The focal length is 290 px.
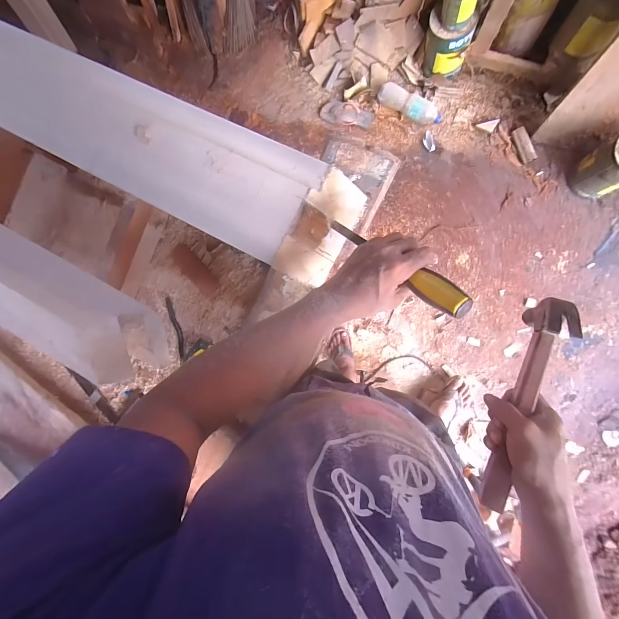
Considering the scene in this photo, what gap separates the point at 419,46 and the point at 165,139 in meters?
1.333

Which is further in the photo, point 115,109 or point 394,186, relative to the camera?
point 394,186

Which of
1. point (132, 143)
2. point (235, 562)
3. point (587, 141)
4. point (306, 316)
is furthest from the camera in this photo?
point (587, 141)

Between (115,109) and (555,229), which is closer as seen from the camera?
(115,109)

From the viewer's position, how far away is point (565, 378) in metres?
1.177

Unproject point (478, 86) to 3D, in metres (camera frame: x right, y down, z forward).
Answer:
(0.736, -0.970, 1.252)

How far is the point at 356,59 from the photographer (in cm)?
129.0

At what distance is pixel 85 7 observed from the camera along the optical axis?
148.1 centimetres

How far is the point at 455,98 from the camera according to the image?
1.257 meters

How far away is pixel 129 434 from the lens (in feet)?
0.721

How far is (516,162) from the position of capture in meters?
1.224

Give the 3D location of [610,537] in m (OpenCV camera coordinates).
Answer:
(1.177, 0.890, 1.126)

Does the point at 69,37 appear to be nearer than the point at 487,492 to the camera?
No

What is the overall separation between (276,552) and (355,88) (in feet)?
5.219

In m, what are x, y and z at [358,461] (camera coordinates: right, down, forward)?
(0.043, 0.133, 0.253)

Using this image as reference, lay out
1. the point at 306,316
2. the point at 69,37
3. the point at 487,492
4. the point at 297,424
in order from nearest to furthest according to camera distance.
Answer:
the point at 297,424 < the point at 306,316 < the point at 487,492 < the point at 69,37

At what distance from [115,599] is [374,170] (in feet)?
1.770

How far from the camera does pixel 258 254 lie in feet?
1.433

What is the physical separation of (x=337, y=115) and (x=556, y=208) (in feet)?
3.373

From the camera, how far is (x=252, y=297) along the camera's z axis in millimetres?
524

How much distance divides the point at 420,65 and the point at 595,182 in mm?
861

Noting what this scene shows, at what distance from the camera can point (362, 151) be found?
1.587 ft

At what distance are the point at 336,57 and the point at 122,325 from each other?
150.5 cm
